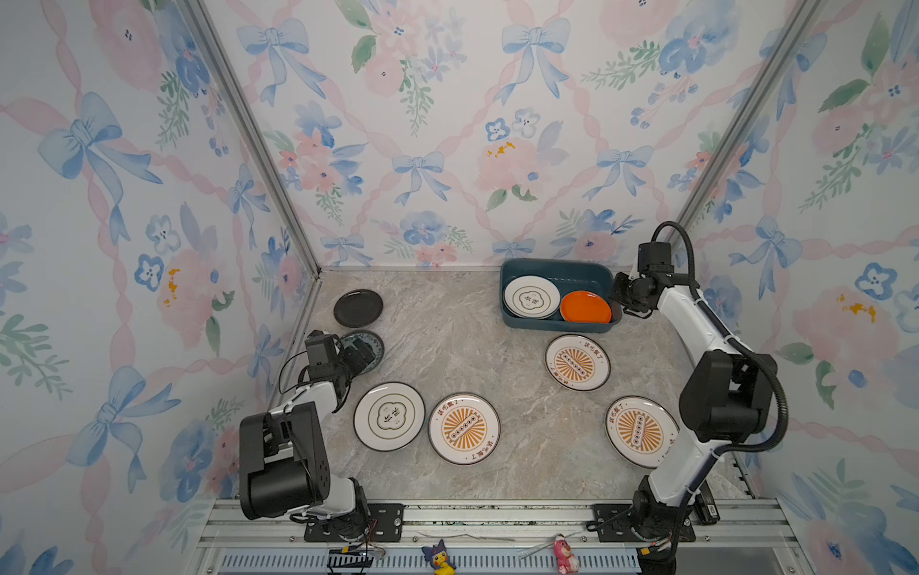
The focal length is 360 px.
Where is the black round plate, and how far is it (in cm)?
(360, 307), 111.4 cm
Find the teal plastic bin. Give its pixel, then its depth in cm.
(567, 274), 116.1 cm
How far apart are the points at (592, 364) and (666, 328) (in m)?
0.285
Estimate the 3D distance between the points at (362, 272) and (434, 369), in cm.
45.3
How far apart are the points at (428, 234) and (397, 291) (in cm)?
20.9
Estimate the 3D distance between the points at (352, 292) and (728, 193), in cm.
111.1
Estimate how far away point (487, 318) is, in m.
1.099
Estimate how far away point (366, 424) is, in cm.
88.4
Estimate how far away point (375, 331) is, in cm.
106.7
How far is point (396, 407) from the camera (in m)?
0.917
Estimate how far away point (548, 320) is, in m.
1.081
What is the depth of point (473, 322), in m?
1.095
